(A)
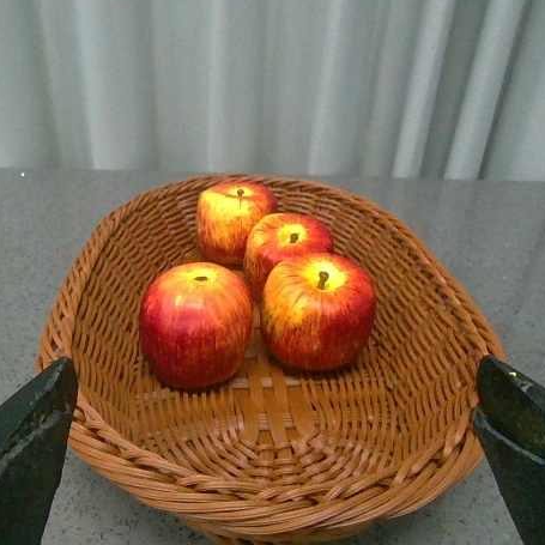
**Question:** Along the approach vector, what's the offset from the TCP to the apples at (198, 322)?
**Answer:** Approximately 12.8 cm.

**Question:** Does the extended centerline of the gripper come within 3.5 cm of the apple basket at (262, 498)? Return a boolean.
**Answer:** False

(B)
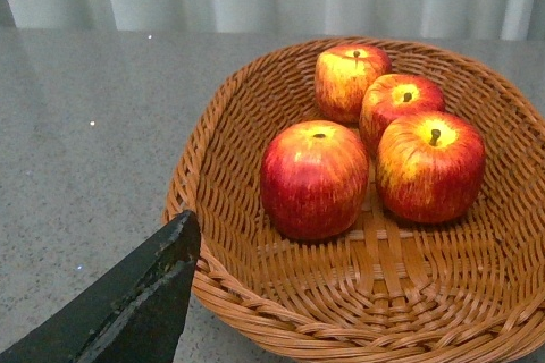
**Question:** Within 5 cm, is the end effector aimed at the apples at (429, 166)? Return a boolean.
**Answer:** False

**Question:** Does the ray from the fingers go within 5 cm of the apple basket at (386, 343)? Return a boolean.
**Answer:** False

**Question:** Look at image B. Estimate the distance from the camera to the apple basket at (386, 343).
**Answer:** Approximately 16.5 cm.

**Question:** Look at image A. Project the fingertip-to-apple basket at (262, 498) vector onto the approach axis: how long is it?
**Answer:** Approximately 2.6 cm.

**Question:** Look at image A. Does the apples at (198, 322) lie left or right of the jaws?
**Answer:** Left.

